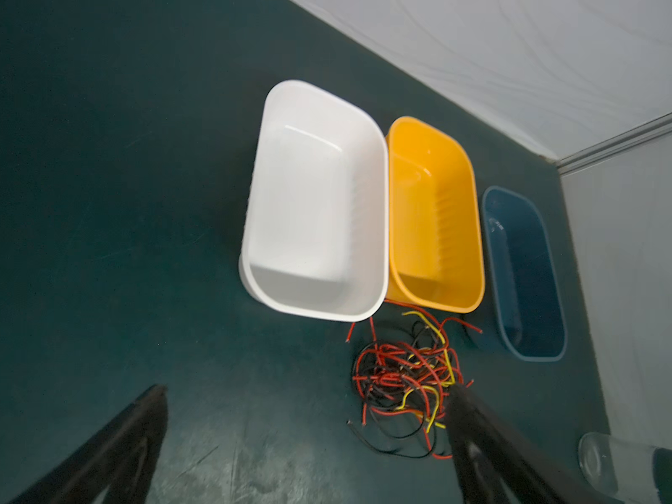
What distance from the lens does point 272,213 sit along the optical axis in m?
0.33

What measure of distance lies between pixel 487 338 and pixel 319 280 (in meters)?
0.26

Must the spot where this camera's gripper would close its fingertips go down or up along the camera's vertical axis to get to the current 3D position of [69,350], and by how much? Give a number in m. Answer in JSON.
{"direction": "down", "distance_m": 0.029}

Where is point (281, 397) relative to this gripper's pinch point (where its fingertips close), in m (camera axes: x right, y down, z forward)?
(-0.047, 0.095, 0.202)

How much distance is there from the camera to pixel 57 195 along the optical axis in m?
0.23

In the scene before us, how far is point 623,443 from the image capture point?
1.706ft

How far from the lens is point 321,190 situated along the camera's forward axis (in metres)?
0.38

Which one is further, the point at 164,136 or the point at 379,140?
the point at 379,140

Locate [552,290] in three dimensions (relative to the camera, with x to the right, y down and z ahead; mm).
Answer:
(347, 56, 505)

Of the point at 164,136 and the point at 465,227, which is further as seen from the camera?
the point at 465,227

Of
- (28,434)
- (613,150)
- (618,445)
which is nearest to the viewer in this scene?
(28,434)

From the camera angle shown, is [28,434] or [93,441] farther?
[28,434]

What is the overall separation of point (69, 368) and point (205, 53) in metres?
0.35

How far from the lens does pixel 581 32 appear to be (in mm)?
496

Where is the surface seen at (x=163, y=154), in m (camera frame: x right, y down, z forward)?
(-0.187, -0.099, 0.282)

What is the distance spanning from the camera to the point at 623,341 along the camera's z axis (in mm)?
669

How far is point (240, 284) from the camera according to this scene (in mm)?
297

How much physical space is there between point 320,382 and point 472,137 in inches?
21.49

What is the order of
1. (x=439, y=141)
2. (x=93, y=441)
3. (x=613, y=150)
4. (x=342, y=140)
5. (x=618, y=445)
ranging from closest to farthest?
(x=93, y=441), (x=342, y=140), (x=439, y=141), (x=618, y=445), (x=613, y=150)

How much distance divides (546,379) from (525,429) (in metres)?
0.10

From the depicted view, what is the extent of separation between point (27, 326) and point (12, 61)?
233mm

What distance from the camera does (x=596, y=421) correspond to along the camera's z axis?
0.59 metres

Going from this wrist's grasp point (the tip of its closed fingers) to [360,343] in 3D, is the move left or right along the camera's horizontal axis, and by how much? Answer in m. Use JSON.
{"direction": "right", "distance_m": 0.040}

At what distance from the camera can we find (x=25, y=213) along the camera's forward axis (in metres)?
0.21

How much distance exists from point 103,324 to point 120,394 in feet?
0.19

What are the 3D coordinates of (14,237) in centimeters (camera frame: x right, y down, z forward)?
(-27.0, -1.2, 20.6)

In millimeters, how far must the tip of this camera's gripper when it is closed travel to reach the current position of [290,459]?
247
